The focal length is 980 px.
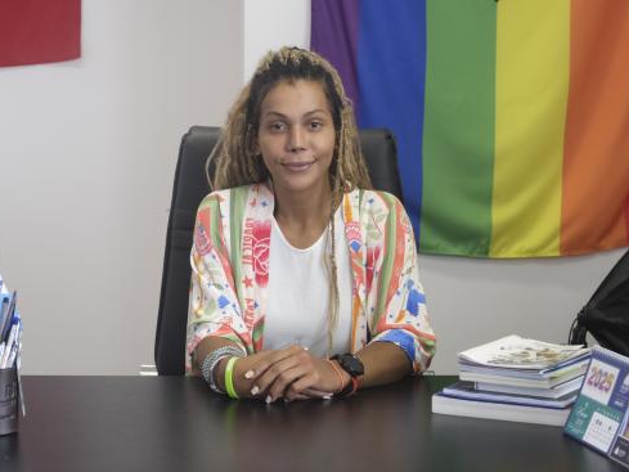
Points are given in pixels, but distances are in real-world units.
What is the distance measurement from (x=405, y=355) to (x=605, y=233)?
1559 mm

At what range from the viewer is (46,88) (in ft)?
11.4

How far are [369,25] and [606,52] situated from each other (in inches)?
28.2

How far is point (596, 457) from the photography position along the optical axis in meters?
1.15

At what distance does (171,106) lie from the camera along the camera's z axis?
11.4 ft

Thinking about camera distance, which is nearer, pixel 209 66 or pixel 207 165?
pixel 207 165

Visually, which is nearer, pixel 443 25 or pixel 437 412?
pixel 437 412

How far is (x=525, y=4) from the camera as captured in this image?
2951 mm

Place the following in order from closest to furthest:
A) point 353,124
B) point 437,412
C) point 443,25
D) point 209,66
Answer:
point 437,412 < point 353,124 < point 443,25 < point 209,66

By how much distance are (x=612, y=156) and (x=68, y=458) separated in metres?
2.26

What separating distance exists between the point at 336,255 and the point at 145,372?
45 centimetres

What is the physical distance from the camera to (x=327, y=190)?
1.94 metres

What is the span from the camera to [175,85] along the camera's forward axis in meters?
3.47

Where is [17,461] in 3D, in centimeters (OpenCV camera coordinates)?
(-33, 25, 110)

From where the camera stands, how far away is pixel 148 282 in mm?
3514

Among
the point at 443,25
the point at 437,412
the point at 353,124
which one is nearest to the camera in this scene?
the point at 437,412

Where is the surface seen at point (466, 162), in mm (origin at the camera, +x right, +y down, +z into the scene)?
(460, -222, 2993)

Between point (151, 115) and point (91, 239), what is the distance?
0.49m

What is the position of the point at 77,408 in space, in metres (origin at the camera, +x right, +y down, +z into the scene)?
(-0.32, 0.24, 1.34)

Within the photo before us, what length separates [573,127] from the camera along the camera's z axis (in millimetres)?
2979

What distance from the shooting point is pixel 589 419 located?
120 centimetres

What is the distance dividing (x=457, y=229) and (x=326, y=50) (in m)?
0.68

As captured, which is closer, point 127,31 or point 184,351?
point 184,351
